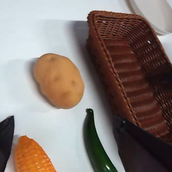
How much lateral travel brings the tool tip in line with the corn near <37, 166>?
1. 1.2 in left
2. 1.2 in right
1
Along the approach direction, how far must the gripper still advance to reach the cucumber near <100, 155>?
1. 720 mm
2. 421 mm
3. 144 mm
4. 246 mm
3
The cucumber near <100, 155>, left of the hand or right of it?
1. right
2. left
1
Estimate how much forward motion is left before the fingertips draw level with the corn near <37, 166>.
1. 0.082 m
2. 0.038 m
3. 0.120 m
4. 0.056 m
1
